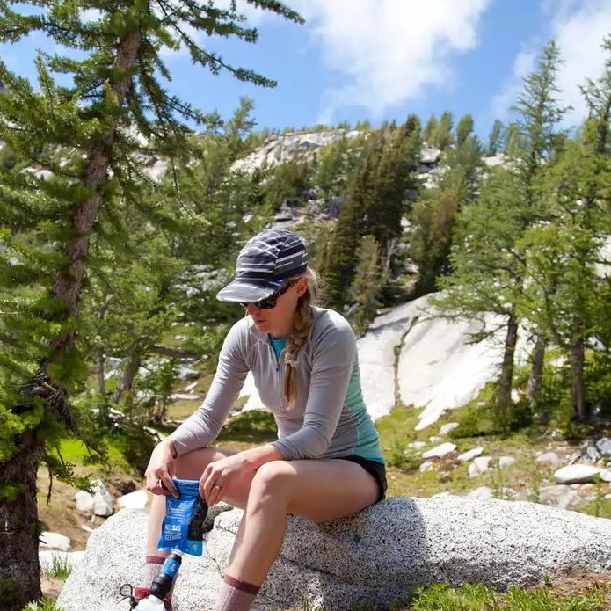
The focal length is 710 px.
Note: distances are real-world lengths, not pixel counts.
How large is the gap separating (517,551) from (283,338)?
2.16 metres

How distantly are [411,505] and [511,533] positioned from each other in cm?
71

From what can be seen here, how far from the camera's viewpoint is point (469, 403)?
1342 inches

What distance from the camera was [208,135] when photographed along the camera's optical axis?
126ft

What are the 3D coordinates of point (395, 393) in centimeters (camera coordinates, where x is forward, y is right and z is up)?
(4219, 514, -532)

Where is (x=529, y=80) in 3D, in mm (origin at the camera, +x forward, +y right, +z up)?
(31646, 8734, 8625)

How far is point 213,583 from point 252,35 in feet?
18.5

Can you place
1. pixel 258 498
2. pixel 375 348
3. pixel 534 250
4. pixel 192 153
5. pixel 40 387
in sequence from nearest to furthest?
pixel 258 498, pixel 40 387, pixel 192 153, pixel 534 250, pixel 375 348

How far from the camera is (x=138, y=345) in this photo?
2810 cm

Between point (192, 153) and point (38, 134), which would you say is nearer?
point (38, 134)

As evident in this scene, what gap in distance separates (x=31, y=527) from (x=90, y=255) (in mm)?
2943

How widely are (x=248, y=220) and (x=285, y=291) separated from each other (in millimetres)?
30661

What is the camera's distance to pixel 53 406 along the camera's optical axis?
6.87 meters

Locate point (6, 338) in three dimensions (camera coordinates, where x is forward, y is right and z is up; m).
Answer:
(7.13, -3.10, -0.34)

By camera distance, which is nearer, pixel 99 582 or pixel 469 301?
pixel 99 582

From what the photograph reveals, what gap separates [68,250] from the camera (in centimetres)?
715

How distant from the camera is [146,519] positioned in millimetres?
6127

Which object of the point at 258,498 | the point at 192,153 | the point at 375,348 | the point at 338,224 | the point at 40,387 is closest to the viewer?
the point at 258,498

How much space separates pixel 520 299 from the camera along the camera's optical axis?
90.5 feet

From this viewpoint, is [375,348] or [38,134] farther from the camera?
[375,348]

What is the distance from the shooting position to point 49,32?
7488 mm

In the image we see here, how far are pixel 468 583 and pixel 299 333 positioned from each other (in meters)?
2.03

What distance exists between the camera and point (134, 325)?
88.2ft
